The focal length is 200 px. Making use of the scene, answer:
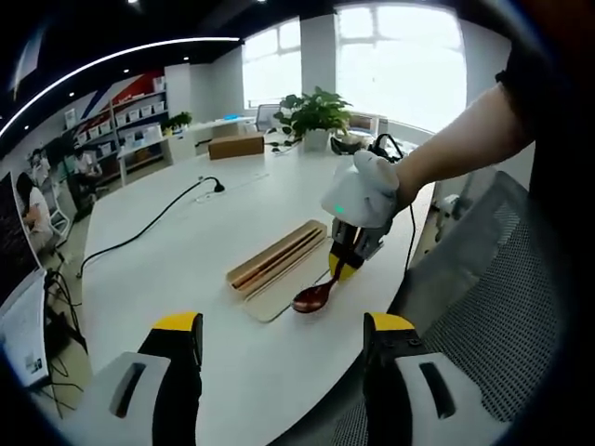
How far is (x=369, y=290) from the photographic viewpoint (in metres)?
0.315

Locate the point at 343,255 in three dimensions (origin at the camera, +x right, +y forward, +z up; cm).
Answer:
(7.9, 28.0, -4.6)

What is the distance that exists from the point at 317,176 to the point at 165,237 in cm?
55.7

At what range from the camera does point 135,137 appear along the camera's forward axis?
3398mm

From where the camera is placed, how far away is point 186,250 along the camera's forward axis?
0.402m

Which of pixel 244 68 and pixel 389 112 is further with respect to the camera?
pixel 244 68

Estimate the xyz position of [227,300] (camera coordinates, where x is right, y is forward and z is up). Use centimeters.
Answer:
(-10.5, 30.4, -12.7)

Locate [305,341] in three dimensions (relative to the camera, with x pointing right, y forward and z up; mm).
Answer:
(23, 248, -167)

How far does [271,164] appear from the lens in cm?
83.7

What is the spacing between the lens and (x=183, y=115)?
2603mm

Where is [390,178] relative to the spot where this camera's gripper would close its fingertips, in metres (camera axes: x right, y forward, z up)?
(0.094, 0.033, 0.092)

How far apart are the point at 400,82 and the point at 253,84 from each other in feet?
10.050

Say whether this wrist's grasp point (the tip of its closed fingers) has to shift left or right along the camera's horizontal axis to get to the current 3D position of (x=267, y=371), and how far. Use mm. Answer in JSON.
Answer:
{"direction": "left", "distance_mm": 27}

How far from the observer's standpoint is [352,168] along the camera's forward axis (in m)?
0.181

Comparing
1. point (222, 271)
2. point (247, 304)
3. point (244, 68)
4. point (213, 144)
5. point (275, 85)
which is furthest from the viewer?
point (244, 68)

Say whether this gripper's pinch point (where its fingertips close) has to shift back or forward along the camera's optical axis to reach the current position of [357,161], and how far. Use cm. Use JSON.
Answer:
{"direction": "forward", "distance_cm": 4.2}

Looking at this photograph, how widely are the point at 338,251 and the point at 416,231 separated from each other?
309 millimetres

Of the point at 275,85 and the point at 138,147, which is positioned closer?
the point at 138,147

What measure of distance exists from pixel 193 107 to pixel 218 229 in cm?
549.2

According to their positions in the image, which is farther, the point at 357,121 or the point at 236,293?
the point at 357,121

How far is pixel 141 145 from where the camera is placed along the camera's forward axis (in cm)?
215.6

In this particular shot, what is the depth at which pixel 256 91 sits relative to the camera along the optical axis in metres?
3.465

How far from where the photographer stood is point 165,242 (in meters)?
0.419

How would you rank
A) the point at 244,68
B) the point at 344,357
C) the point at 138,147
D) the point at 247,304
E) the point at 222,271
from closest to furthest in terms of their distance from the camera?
the point at 344,357
the point at 247,304
the point at 222,271
the point at 138,147
the point at 244,68

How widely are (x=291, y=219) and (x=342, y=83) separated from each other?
8.796 ft

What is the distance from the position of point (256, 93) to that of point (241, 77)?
2.348 feet

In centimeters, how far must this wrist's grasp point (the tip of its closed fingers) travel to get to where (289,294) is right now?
20.3
